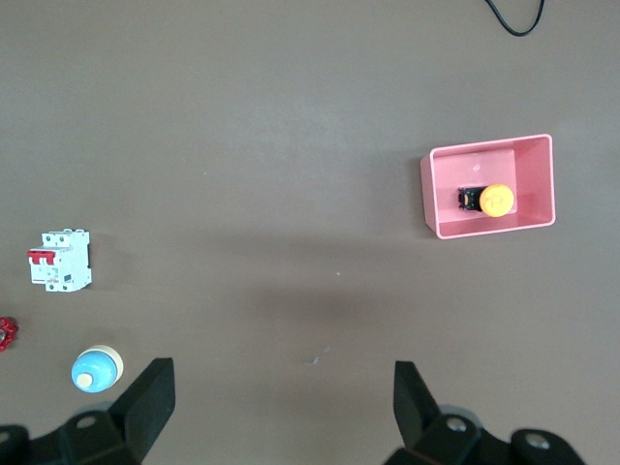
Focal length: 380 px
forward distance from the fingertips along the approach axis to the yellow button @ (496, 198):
27.4 cm
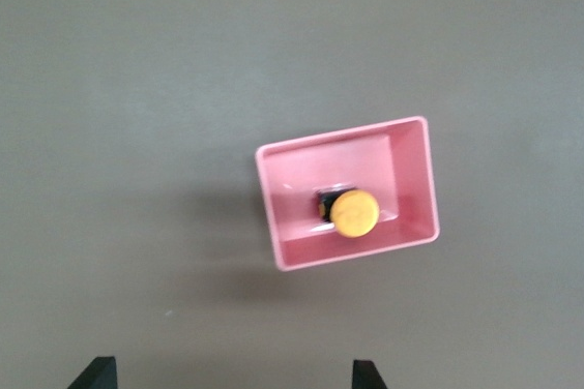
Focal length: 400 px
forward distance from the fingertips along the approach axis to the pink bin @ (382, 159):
25.0 cm
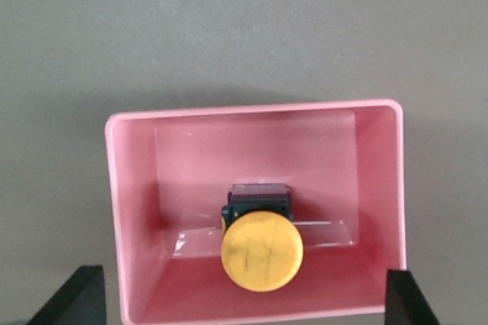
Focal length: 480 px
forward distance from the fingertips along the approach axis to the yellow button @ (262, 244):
5.7 cm
